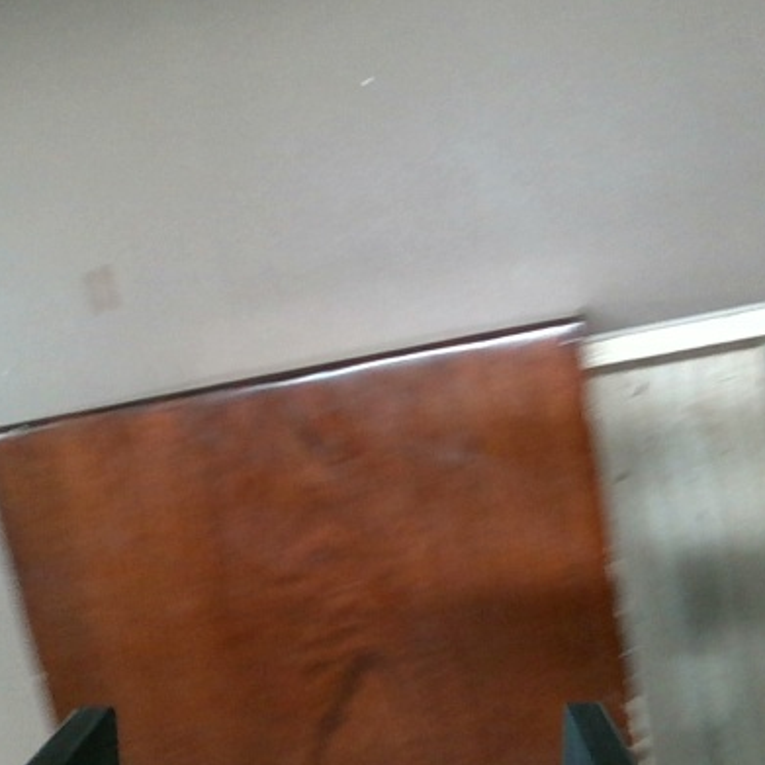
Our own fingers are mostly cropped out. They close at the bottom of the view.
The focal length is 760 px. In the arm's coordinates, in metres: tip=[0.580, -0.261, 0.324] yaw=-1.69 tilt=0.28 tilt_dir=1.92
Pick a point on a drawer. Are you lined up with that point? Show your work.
Drawer: pixel (726, 556)
Where the gripper would land: (444, 541)
Gap right in the image ≈ 0.115 m
Gap up in the image ≈ -0.032 m
Image right, in the arm's axes = (cos(yaw), sin(yaw)) = (cos(-1.69), sin(-1.69)) = (-0.119, -0.993)
Image up, in the arm's axes = (-sin(yaw), cos(yaw)) = (0.993, -0.119)
Move = gap right × image right + gap up × image up = 0.115 × (-0.119, -0.993) + (-0.032) × (0.993, -0.119) = (-0.045, -0.110) m
New position = tip + move = (0.580, -0.261) + (-0.045, -0.110) = (0.535, -0.371) m
Length of the move = √((-0.045)² + (-0.110)²) = 0.119 m
Lined up (within 0.02 m)? 0.119 ≥ 0.02, so no
